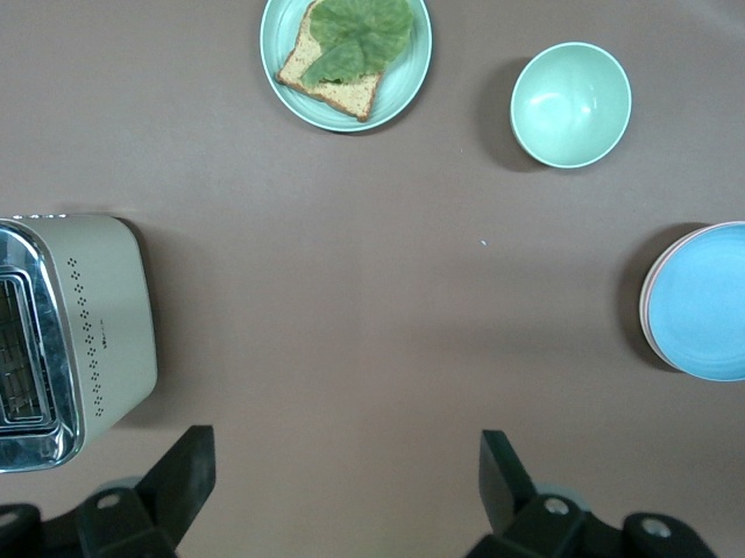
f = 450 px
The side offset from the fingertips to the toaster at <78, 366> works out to 28 cm to the left.
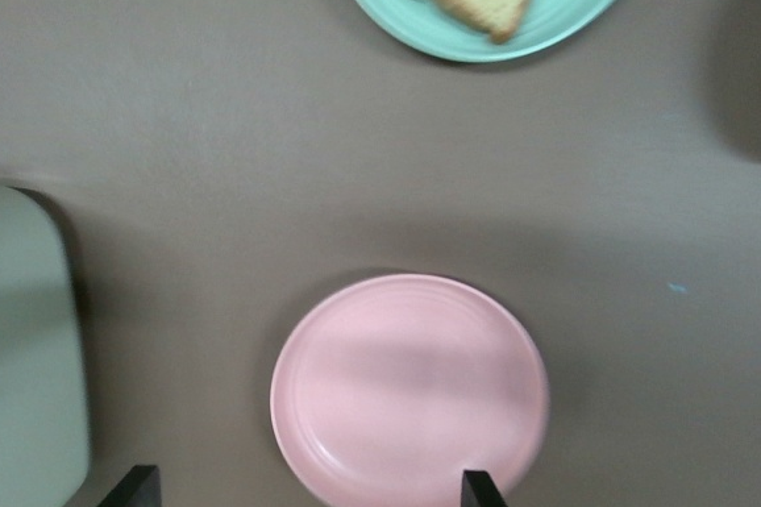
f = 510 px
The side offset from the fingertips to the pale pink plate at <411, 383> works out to 6 cm to the right.
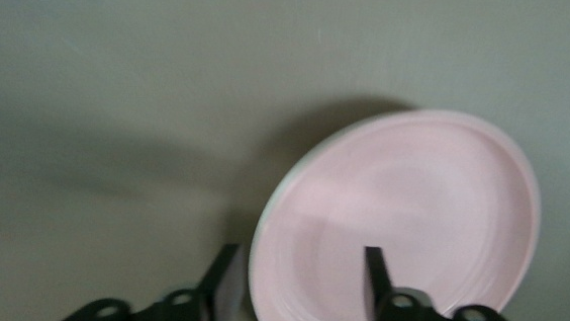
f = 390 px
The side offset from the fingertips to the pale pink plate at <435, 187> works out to 8 cm to the right.
